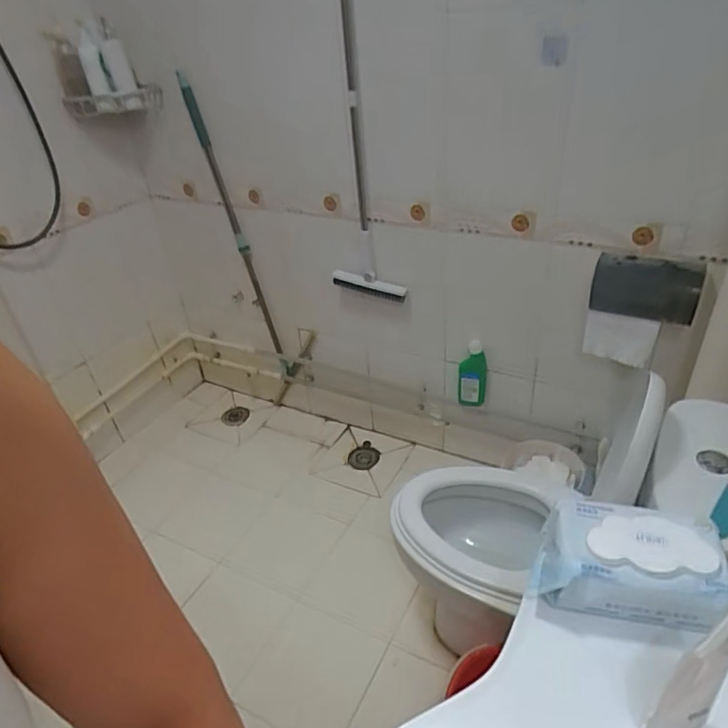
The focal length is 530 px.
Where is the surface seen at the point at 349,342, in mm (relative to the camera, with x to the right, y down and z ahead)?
(-54, -83, 2058)

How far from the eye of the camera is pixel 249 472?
217.7 centimetres

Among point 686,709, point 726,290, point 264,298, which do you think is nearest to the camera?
point 686,709

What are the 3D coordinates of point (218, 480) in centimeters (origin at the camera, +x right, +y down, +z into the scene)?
(-58.9, 47.3, 217.9)

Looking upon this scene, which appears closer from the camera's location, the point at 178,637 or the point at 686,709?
the point at 178,637

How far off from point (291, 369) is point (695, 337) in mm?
1501

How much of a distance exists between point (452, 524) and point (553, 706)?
2.937 ft

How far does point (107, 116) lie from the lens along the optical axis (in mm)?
1852

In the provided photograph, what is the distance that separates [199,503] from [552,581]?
71.99 inches

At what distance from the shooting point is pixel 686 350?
1.31 meters

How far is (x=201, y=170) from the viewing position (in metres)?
1.93

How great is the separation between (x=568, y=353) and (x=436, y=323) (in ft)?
1.59

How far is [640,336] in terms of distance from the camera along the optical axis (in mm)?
1342

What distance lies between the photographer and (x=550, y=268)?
1486 millimetres

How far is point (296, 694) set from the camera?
1.45 metres

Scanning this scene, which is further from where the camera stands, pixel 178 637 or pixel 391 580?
pixel 391 580

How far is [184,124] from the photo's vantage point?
1.85 meters

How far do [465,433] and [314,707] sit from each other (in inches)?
39.10

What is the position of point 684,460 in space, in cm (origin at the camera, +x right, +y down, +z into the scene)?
(57.0, 17.2, 93.2)

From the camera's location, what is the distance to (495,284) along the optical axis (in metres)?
1.68

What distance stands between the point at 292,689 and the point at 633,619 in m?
1.22

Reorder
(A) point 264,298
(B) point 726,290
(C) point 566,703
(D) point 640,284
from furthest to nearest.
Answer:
1. (A) point 264,298
2. (D) point 640,284
3. (B) point 726,290
4. (C) point 566,703

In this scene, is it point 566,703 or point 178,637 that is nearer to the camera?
point 178,637
